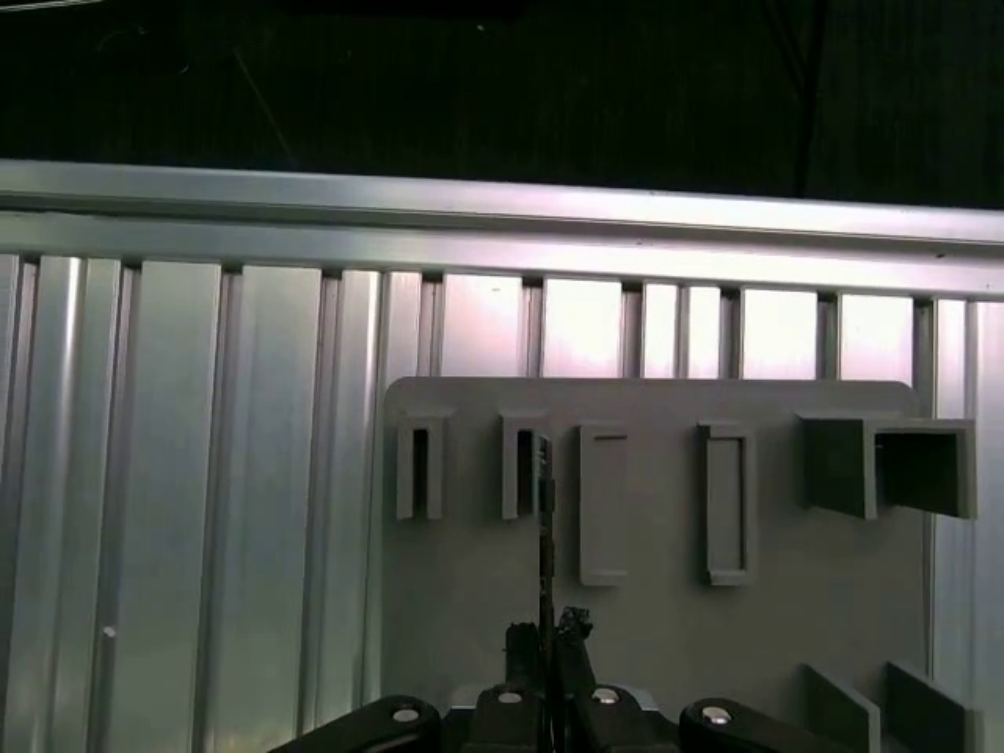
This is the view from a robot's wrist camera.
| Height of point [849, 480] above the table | 3.6 cm |
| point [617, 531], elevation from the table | 1.5 cm |
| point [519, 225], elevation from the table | 0.0 cm |
